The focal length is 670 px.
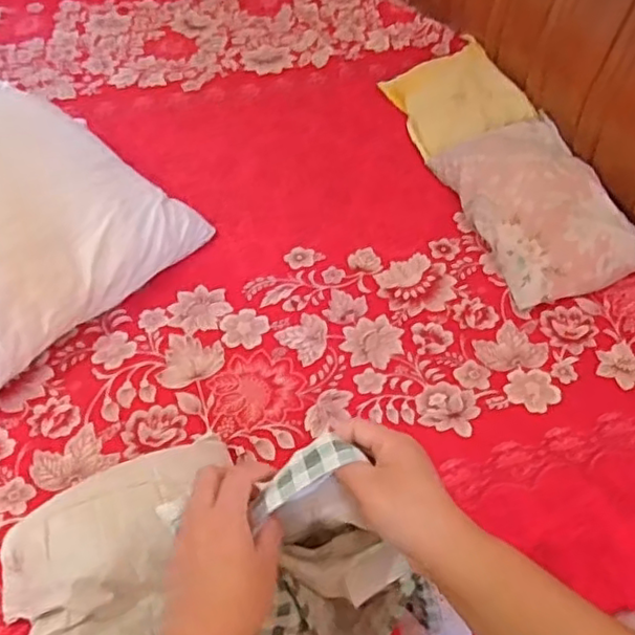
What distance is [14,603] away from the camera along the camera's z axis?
685 mm

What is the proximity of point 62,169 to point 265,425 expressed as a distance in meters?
0.473

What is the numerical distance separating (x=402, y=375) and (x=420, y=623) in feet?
1.192

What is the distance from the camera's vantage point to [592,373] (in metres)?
0.866

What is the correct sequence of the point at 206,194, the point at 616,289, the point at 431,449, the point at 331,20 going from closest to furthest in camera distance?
the point at 431,449
the point at 616,289
the point at 206,194
the point at 331,20

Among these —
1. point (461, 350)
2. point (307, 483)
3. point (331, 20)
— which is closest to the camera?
point (307, 483)

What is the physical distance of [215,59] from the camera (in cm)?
148.2

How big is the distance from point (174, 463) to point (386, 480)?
355mm

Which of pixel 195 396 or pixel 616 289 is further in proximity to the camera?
pixel 616 289

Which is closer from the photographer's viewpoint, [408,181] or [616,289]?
[616,289]

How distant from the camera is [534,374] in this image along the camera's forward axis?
0.873m

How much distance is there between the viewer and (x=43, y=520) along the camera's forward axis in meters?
0.666

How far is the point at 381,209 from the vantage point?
3.737ft

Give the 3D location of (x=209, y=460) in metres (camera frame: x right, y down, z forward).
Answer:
(-0.122, 0.162, 0.764)

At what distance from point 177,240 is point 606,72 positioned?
0.727m

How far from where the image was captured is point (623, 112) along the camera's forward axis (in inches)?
40.10

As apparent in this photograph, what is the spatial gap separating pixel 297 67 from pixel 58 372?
0.883 metres

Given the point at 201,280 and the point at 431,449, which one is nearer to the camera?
the point at 431,449

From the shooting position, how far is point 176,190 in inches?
44.90

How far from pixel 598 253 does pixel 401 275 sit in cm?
29.0

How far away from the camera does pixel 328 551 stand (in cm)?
53.7

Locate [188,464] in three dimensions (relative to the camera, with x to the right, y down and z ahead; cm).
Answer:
(-14.0, 16.1, 73.6)

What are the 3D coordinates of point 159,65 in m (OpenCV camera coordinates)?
(-0.334, -0.537, 1.453)
